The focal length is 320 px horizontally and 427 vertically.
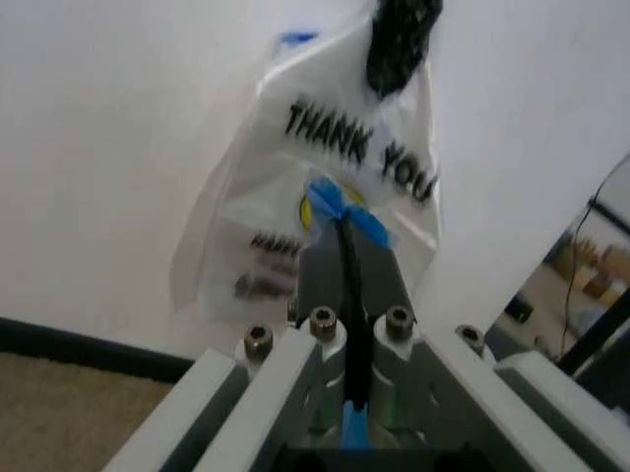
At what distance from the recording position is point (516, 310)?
170.4 centimetres

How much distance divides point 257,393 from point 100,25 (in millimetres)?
411

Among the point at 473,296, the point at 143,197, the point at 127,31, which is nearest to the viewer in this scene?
the point at 127,31

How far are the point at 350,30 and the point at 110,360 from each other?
550 mm

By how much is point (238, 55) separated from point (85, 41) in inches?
6.57

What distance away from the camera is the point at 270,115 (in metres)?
0.352

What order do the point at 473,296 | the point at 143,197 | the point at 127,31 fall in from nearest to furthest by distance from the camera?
1. the point at 127,31
2. the point at 143,197
3. the point at 473,296

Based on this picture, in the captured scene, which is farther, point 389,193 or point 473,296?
point 473,296

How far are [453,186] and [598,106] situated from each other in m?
0.254

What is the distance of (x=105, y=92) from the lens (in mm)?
378

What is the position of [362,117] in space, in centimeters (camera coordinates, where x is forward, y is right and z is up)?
(42.6, 6.7, 12.2)

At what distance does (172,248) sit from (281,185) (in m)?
0.194

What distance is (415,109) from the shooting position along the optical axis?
1.415 feet

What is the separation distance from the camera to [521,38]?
0.448 metres

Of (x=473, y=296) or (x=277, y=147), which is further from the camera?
(x=473, y=296)

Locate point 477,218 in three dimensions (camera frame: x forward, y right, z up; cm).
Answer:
(58.3, 30.4, 2.9)

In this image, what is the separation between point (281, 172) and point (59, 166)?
28.2cm

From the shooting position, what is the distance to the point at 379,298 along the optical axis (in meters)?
0.099

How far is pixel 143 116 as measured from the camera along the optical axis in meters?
0.397

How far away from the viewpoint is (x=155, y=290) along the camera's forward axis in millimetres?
514

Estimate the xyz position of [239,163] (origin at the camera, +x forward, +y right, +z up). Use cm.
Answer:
(37.0, -8.4, 6.6)

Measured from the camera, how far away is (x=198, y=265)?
1.381 ft

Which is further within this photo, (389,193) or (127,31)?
(389,193)
